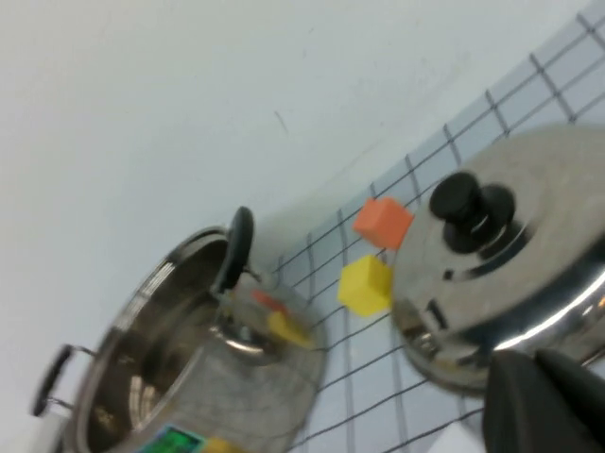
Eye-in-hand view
If you measured straight from the surface at (188,54) to the surface at (170,293) with a ruler, what would you get? -> About 24.4 cm.
Is it more than 100 cm from the camera to the surface at (170,293)? True or false? -> false
From the camera's point of view, is the surface at (147,240) or the surface at (438,208) farther away? -> The surface at (147,240) is deeper.
Straight-line distance, the surface at (438,208) to the surface at (388,295)? -> They're about 12.3 cm apart.
The surface at (188,54) is how far from the camera? -> Roughly 52.7 cm from the viewpoint.
Give me the range from the camera to the surface at (388,295). -> 48.7 cm from the camera.
